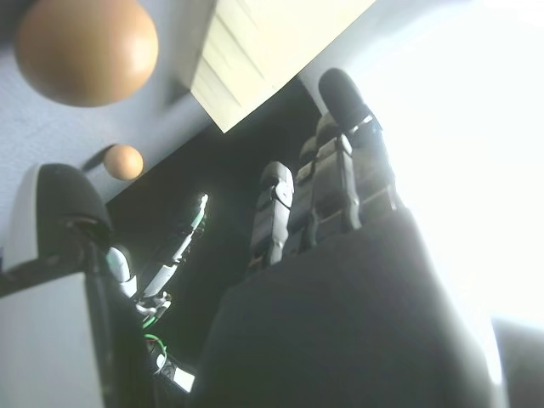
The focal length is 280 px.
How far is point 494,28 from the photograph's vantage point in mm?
367

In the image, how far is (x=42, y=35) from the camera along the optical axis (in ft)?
0.32

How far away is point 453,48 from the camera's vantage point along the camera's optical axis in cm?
41.1

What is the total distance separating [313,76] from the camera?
0.60 metres

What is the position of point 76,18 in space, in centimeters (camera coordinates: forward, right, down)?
(9.7, -7.7, -7.1)

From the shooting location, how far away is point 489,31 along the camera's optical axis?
1.227 feet

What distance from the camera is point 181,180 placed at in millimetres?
889

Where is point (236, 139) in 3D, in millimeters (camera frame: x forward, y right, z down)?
(850, -165, -234)

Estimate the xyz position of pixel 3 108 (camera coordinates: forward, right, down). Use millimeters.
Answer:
(139, -148, -56)

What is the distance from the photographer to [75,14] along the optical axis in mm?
97

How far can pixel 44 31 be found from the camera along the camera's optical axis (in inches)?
3.77

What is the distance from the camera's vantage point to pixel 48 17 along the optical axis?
0.10m
